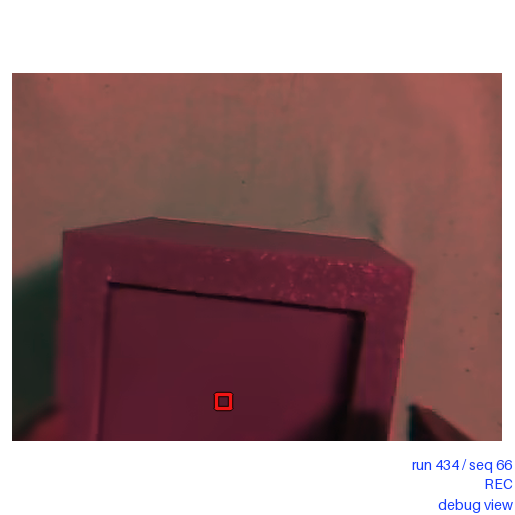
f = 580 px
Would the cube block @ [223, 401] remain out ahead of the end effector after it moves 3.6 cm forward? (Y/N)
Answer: N
